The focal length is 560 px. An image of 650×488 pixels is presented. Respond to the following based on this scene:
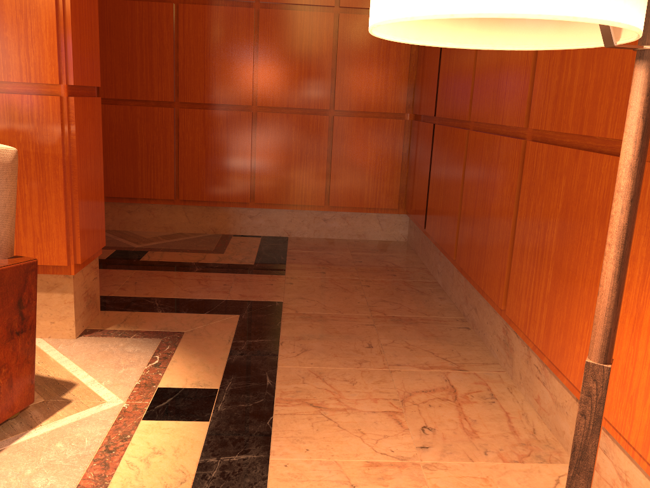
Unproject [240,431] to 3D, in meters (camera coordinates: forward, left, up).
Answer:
(2.00, 0.30, -0.74)

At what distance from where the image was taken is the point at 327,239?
482 centimetres

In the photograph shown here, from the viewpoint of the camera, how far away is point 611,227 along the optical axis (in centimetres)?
73

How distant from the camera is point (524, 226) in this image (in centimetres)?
229

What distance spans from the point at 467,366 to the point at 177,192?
118 inches

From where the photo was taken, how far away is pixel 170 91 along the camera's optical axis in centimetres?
451

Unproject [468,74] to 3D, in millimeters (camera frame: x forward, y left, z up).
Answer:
(3147, -801, 824)

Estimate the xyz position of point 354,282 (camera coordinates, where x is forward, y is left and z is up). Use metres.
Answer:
(3.72, -0.20, -0.40)

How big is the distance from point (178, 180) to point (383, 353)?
2693mm

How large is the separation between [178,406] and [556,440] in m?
1.40

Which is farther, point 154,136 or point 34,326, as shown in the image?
point 154,136

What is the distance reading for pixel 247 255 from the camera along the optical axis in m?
4.23

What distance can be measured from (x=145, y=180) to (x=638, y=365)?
13.1 ft

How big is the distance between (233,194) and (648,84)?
13.8ft

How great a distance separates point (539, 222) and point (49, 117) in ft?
6.77

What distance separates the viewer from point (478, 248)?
2.84 meters

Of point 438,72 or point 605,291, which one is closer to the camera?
point 605,291

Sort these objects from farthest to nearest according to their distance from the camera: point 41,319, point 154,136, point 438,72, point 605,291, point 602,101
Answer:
point 154,136
point 438,72
point 41,319
point 602,101
point 605,291

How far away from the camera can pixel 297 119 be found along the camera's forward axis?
461 cm

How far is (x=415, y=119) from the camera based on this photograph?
462 centimetres

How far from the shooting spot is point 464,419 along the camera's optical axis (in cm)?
215

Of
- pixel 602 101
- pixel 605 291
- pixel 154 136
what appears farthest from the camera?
pixel 154 136

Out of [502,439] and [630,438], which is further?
[502,439]
